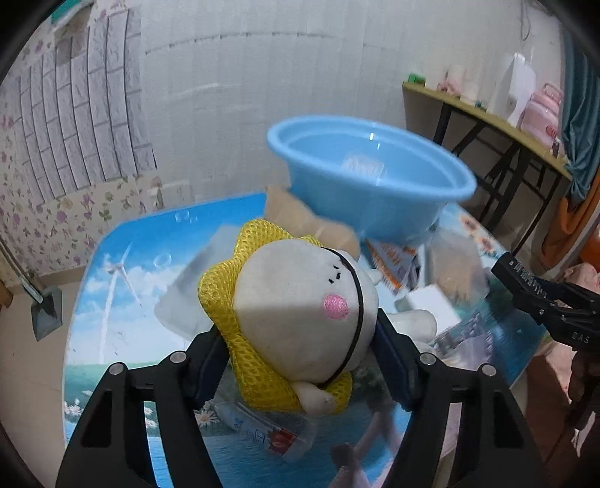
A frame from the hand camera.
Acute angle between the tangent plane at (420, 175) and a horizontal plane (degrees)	69°
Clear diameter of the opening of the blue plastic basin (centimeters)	23.9cm
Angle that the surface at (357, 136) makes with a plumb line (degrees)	30°
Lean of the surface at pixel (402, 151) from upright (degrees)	28°
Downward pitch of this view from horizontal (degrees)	42°
